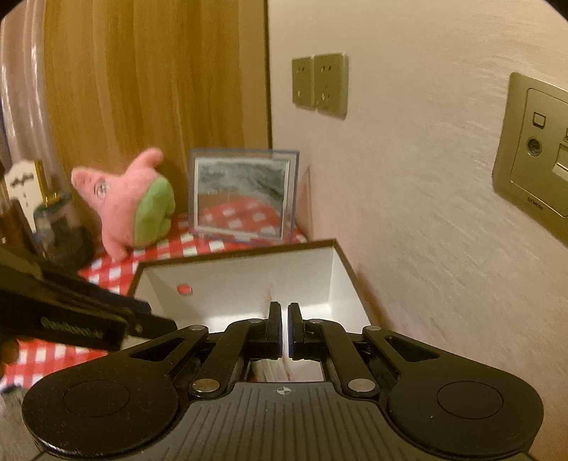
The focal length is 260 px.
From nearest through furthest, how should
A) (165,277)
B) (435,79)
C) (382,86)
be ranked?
1. (435,79)
2. (382,86)
3. (165,277)

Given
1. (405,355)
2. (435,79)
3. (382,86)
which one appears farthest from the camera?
(382,86)

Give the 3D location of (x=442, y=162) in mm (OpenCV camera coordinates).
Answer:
(136, -70, 190)

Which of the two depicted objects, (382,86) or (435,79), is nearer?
(435,79)

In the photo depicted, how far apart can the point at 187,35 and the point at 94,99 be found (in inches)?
9.09

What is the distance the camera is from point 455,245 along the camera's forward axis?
197 millimetres

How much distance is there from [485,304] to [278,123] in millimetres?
512

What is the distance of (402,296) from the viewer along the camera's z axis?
0.284 m

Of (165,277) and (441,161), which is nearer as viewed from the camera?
(441,161)

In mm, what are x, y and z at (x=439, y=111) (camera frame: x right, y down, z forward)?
(131, -111, 173)

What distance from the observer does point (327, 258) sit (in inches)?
12.87

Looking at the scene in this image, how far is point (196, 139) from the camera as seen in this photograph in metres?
0.530

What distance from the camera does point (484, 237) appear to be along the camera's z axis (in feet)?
0.540

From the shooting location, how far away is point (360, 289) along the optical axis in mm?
253

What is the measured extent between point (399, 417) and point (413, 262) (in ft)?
0.795

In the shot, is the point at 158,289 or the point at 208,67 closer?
the point at 158,289

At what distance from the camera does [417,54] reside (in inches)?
6.61

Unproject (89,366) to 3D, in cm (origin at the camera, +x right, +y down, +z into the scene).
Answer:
(-5.2, 3.3, 5.3)

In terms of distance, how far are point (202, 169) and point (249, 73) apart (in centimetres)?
24.2

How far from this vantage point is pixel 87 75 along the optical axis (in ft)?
1.148

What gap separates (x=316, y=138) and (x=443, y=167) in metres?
0.248

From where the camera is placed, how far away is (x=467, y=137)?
0.510 ft

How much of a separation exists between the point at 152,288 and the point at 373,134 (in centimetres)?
32.7
